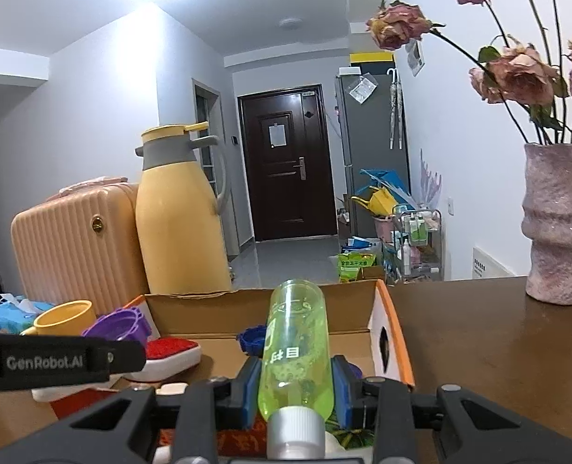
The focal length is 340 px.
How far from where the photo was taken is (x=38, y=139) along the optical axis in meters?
2.866

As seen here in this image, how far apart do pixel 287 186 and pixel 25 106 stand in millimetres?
3483

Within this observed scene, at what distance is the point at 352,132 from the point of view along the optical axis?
2.877 m

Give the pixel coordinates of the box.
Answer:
(382, 319)

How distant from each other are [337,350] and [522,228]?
35.5 centimetres

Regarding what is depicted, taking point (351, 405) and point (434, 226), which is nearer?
point (351, 405)

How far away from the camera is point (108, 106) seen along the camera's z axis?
8.807 feet

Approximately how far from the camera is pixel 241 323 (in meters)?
0.442

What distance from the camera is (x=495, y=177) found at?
1.097 m

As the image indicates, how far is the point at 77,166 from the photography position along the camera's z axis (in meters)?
2.831

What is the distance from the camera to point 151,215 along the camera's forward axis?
1.648 ft

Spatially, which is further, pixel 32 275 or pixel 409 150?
pixel 409 150

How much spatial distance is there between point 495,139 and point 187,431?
131.5cm

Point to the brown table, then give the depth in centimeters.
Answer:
(529, 366), 28.2 centimeters

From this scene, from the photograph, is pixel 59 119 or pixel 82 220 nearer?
pixel 82 220

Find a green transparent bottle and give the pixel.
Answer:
[298, 356]

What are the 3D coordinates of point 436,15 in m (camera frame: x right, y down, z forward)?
(0.722, -1.117, 1.376)

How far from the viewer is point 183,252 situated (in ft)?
1.671

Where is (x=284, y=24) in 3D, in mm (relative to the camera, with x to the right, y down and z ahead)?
(-38, -2412, 3505)

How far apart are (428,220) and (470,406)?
6.373 feet
